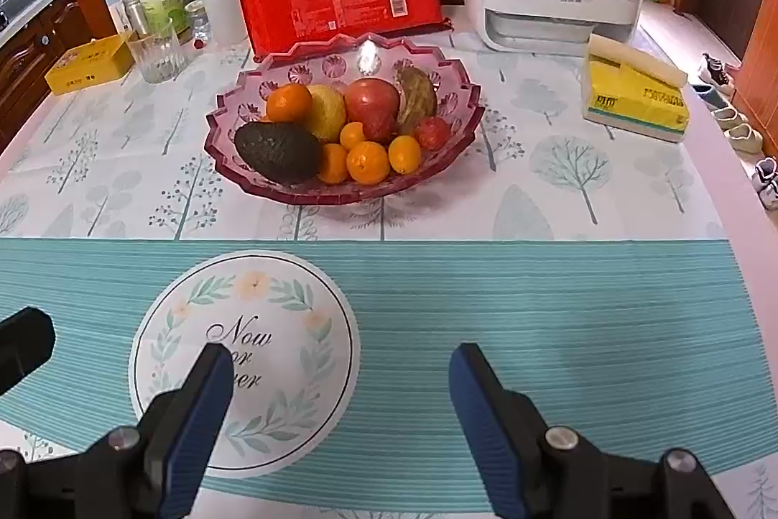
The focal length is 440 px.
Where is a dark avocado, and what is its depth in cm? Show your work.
Position in the image: (281, 152)
Edge pixels: (237, 150), (321, 155)
Apparent size = sqrt((321 - 237)^2 + (155 - 150)^2) = 84 px
Real size ≈ 7.5 cm
Distance = focal length * real size / apparent size = 440 * 7.5 / 84 = 39.3 cm
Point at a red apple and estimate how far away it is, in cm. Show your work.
Position in the image: (368, 96)
Edge pixels: (345, 103), (399, 95)
Apparent size = sqrt((399 - 345)^2 + (103 - 95)^2) = 55 px
Real size ≈ 5.5 cm
Distance = focal length * real size / apparent size = 440 * 5.5 / 55 = 44.0 cm
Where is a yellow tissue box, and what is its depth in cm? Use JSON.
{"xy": [101, 60], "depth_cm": 64.4}
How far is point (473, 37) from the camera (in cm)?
58.8
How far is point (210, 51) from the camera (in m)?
0.667
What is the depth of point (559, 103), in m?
0.479
